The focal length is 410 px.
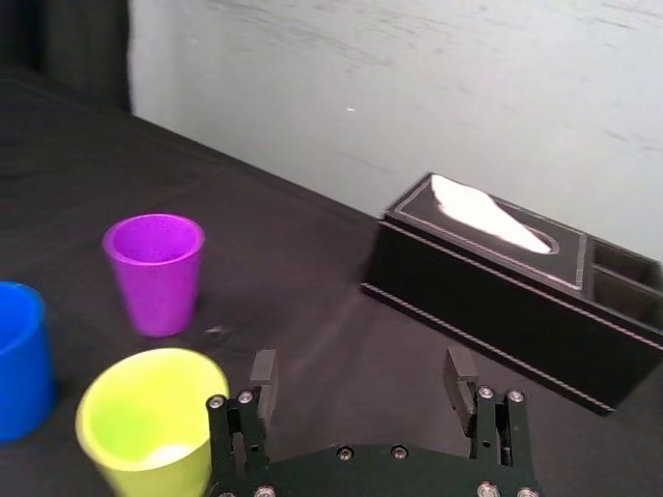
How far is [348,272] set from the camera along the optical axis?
0.437m

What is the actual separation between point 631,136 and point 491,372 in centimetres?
44.6

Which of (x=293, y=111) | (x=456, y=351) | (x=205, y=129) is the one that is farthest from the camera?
(x=205, y=129)

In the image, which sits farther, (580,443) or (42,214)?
(42,214)

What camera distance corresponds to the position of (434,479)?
115 mm

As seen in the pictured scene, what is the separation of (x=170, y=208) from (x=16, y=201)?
0.154 meters

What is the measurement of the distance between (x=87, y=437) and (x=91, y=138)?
529 mm

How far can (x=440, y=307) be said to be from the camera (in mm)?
373

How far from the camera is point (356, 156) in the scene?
80.0 cm

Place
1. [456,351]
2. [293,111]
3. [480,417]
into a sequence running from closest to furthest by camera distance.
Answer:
[480,417], [456,351], [293,111]

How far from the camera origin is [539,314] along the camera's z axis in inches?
12.87

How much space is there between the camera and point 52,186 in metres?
0.464

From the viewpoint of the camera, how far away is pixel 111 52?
34.87 inches

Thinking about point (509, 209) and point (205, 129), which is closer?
point (509, 209)

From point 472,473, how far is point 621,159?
64.0cm

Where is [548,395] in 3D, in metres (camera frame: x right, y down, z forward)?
(0.183, 0.120, 0.347)

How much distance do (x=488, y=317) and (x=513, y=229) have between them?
0.266 feet

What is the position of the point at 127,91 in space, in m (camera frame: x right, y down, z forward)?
(-0.488, -0.385, 0.951)

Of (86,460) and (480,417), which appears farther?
(86,460)

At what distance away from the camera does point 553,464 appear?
29.6cm

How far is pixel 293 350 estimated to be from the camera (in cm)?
33.8

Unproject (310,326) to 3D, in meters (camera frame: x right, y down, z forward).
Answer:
(-0.023, 0.064, 0.364)

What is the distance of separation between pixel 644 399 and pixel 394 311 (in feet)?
0.778
